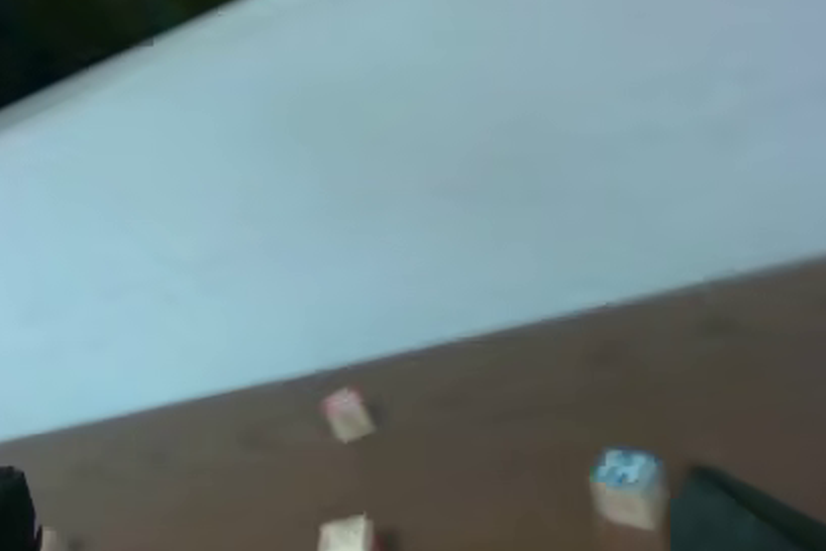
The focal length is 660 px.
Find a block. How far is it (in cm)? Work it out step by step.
Position in the image: (627, 479)
Opposite edges: (620, 524), (637, 451)
Size in pixels = sqrt((637 - 620)^2 + (524 - 451)^2) = 75 px
Real size: about 4.4 cm
Distance = focal length * real size / size in pixels = 660 * 4.4 / 75 = 38.7 cm
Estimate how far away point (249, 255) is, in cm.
69.9
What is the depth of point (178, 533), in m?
0.533
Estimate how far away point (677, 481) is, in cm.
39.0
